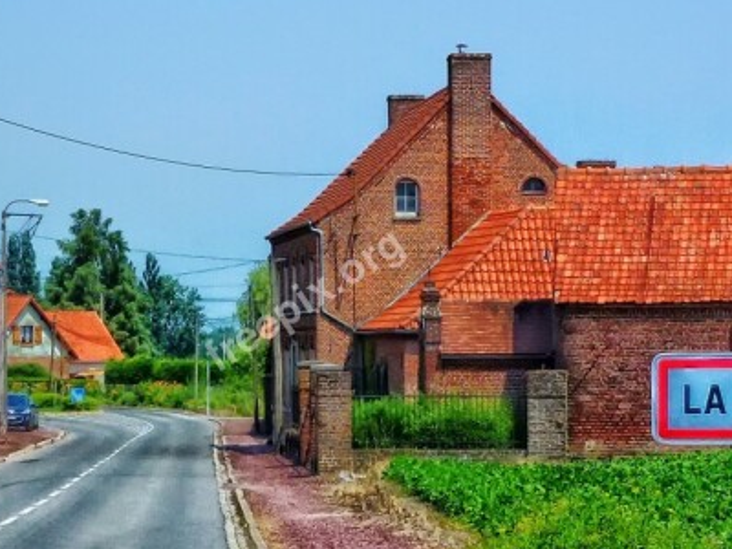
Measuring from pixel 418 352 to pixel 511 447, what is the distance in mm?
9712

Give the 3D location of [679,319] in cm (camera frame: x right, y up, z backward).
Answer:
(734, -105, -3850)

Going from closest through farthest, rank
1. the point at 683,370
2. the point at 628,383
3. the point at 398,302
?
the point at 683,370 < the point at 628,383 < the point at 398,302

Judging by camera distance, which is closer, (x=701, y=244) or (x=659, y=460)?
(x=659, y=460)

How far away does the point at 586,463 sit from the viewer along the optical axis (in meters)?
30.8

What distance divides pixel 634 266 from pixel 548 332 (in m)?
5.00

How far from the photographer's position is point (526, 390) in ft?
123

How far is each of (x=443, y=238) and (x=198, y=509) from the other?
1037 inches

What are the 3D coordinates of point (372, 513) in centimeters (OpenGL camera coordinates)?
(11, -389, -2659)

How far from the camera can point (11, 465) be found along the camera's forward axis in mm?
46843

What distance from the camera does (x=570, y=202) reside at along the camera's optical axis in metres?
41.4

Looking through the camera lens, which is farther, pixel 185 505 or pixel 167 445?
pixel 167 445

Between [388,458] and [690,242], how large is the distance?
936 cm

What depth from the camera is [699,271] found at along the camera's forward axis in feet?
129

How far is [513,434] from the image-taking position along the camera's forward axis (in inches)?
1469

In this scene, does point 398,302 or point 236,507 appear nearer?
point 236,507

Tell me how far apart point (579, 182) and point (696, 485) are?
19386 mm

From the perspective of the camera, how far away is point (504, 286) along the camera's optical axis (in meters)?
43.6

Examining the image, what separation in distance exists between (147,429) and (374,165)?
26.1 meters

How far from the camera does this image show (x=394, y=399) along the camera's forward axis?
124 ft

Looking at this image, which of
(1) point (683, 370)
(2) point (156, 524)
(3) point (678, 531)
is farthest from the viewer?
(2) point (156, 524)

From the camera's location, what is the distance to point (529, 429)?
3683 centimetres

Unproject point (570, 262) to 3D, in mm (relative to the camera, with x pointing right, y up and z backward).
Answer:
(4891, 280, -39494)
